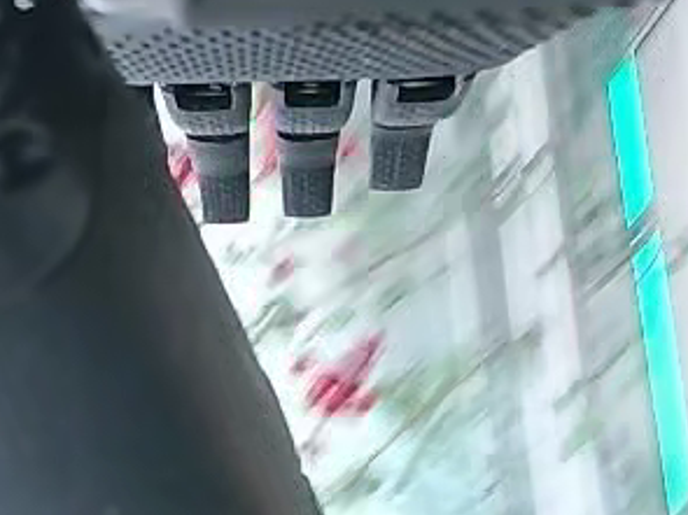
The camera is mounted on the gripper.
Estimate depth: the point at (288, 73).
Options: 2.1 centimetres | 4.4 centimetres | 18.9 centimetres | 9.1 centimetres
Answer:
9.1 centimetres
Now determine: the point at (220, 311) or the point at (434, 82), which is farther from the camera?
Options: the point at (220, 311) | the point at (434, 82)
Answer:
the point at (434, 82)
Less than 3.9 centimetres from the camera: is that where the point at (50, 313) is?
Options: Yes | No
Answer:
No
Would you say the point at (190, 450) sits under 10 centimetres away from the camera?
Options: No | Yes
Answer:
Yes
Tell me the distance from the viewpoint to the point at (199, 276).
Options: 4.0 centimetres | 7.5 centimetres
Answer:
7.5 centimetres
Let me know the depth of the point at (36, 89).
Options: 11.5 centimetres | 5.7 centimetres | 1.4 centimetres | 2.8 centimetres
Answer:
5.7 centimetres
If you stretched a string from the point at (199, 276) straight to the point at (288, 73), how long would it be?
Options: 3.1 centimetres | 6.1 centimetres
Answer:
3.1 centimetres
